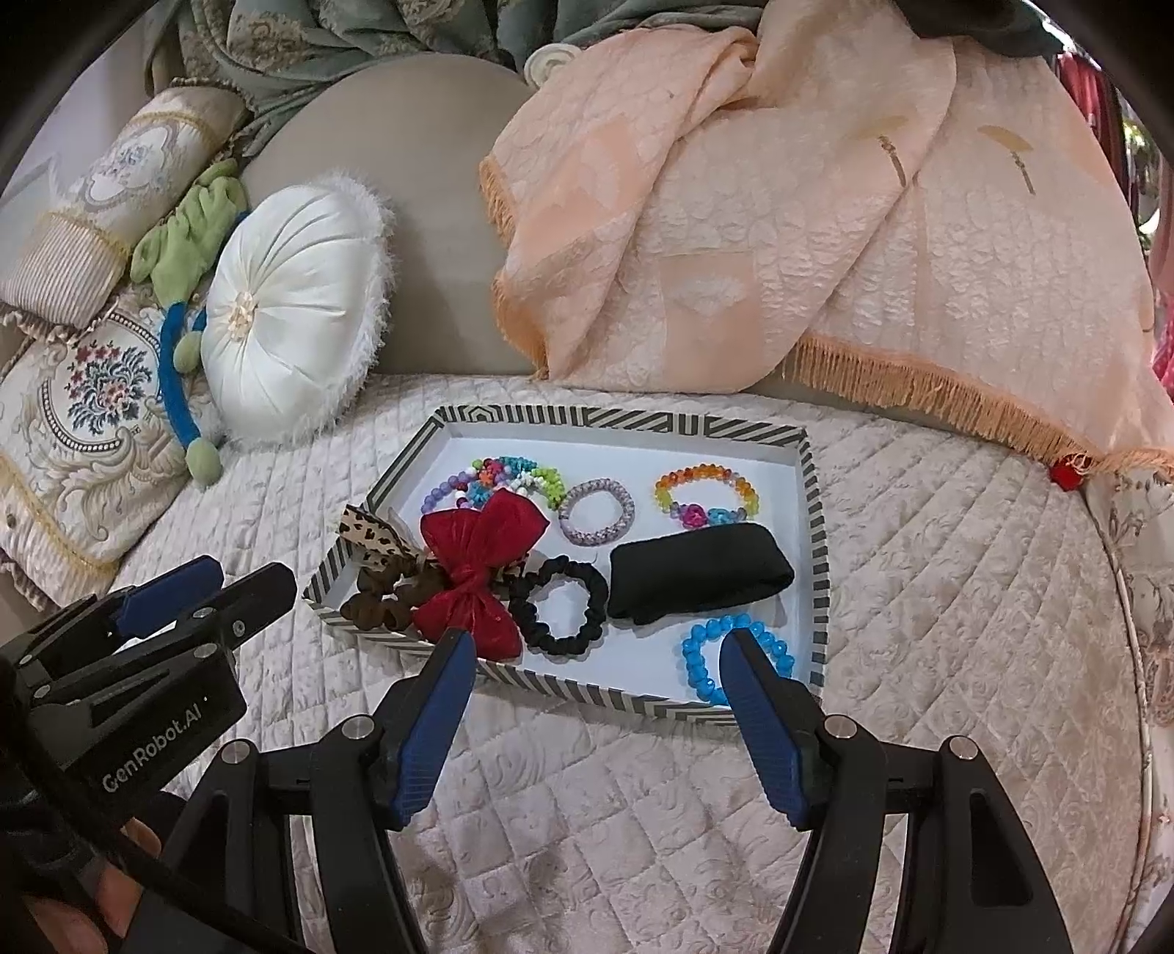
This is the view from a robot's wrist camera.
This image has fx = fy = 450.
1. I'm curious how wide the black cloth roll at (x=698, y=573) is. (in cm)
5.0 cm.
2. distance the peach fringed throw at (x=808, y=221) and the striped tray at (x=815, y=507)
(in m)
0.244 m.
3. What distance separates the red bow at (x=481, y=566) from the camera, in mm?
272 mm.
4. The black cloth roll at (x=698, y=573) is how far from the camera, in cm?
25.3 cm.
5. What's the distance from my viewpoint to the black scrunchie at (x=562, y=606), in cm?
28.3 cm.
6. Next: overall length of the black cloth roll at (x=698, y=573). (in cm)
10.3 cm.
